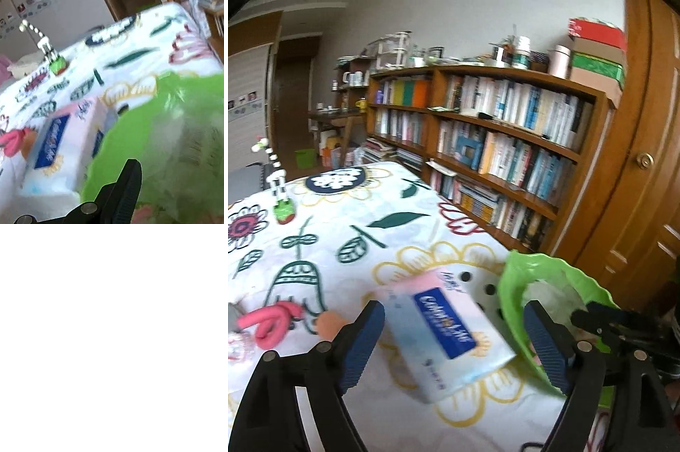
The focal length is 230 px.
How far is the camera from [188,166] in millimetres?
132

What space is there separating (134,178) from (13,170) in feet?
1.02

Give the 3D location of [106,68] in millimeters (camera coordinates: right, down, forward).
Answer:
(-13, -81, 424)

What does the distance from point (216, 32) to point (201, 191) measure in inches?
76.46

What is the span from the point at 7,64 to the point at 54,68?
2.41m

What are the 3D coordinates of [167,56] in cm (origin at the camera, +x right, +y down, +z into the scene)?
(8.6, -8.8, 34.1)

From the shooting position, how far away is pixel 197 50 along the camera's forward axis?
0.31 metres

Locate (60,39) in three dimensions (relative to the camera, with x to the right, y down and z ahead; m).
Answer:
(-0.961, -1.226, 3.742)

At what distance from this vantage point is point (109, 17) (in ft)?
11.63

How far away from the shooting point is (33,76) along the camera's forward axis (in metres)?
0.68

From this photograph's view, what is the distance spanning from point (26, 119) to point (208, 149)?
1.348ft

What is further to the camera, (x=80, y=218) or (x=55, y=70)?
(x=55, y=70)

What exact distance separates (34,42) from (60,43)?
51.2 cm

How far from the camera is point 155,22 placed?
0.48 meters

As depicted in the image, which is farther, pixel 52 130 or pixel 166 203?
pixel 52 130

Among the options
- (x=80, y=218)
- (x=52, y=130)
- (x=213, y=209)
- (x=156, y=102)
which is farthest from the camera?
(x=52, y=130)

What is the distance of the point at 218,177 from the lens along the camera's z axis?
12.0 centimetres

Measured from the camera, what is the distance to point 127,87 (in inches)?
13.09

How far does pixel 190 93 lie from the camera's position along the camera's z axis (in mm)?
192

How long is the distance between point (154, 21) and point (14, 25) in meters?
3.89

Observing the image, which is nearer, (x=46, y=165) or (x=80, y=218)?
(x=80, y=218)

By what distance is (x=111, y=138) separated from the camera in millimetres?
203

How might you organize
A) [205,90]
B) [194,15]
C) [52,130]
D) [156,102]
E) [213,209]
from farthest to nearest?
1. [194,15]
2. [52,130]
3. [156,102]
4. [205,90]
5. [213,209]
